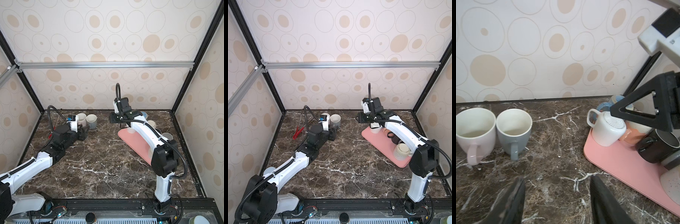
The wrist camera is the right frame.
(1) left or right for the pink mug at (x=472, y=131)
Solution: Left.
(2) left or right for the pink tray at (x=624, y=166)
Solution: Right.
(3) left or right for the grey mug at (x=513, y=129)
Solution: Left.
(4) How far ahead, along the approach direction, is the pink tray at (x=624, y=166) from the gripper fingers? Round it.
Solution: About 22 cm.
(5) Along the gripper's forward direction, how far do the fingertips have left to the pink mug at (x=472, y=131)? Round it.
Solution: About 19 cm.
